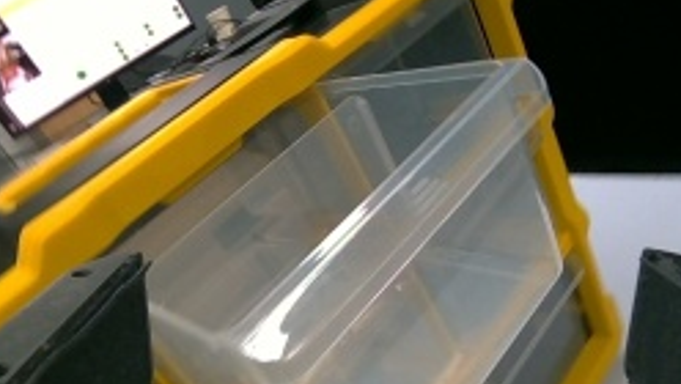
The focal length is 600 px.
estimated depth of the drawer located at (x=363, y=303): 12.9 cm
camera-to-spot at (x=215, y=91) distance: 22.1 cm
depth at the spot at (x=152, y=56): 178.3 cm
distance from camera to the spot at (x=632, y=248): 50.7 cm
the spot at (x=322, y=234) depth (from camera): 22.2 cm
